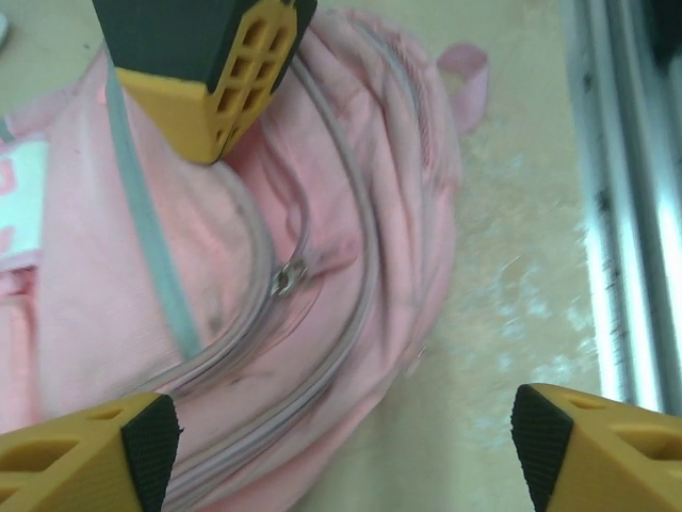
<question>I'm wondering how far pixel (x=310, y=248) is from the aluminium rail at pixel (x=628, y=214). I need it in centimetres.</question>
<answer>around 17.0 centimeters</answer>
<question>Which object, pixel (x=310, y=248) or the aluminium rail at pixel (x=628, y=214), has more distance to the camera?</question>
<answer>the aluminium rail at pixel (x=628, y=214)</answer>
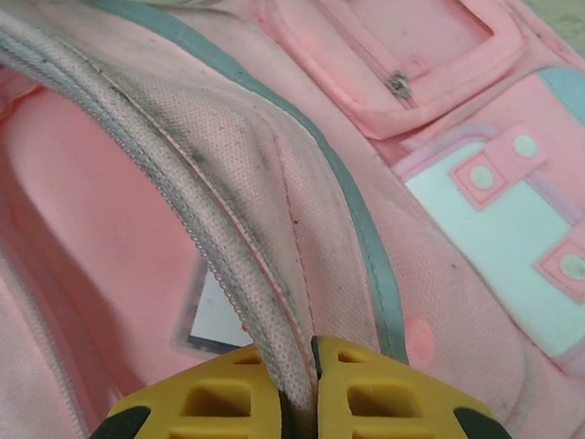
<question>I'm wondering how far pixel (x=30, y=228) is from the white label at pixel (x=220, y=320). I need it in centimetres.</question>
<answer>around 8.5 centimeters</answer>
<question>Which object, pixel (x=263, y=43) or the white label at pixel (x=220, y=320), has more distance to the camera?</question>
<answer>pixel (x=263, y=43)</answer>
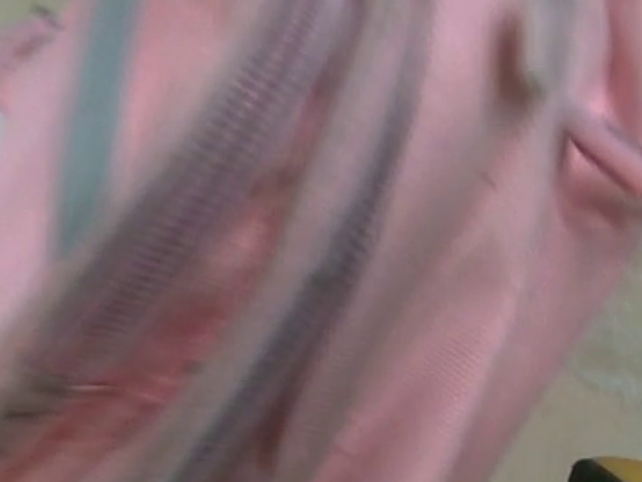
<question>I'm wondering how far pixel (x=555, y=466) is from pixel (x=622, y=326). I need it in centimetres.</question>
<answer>around 5.4 centimeters</answer>
